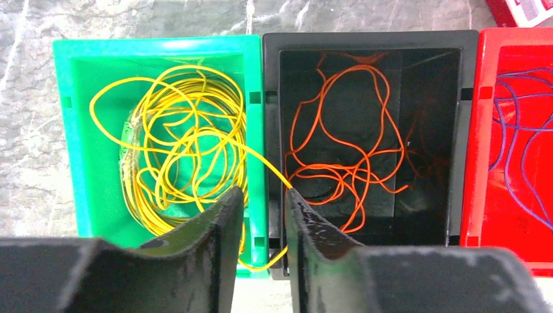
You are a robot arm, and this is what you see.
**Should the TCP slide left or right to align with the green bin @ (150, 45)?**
It's left for the green bin @ (150, 45).

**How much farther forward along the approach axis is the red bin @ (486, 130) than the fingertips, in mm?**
34 millimetres from the fingertips.

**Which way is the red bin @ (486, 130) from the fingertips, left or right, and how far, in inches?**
Around 5.0 inches to the right.

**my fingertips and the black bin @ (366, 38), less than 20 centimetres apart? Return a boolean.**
True

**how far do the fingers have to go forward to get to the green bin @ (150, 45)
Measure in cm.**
Roughly 6.8 centimetres.

